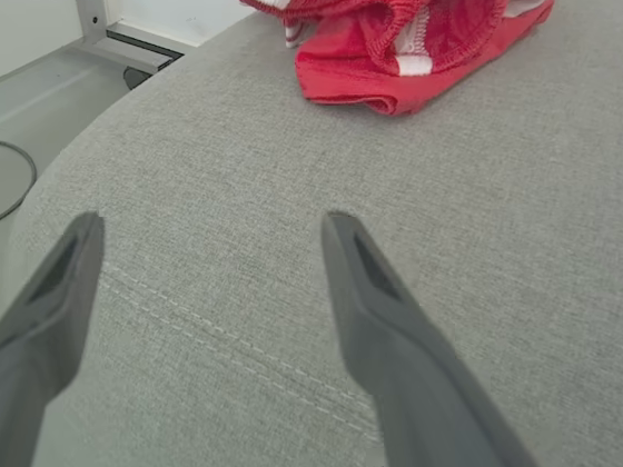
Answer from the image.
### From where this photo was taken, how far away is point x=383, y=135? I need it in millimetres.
Around 288 millimetres.

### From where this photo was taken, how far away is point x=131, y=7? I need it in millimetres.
Around 990 millimetres.

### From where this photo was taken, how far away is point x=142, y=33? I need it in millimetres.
Around 1006 millimetres.

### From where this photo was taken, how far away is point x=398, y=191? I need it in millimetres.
Around 263 millimetres.

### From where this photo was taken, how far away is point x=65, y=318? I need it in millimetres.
Around 79 millimetres.

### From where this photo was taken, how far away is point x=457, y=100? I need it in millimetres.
Around 308 millimetres.

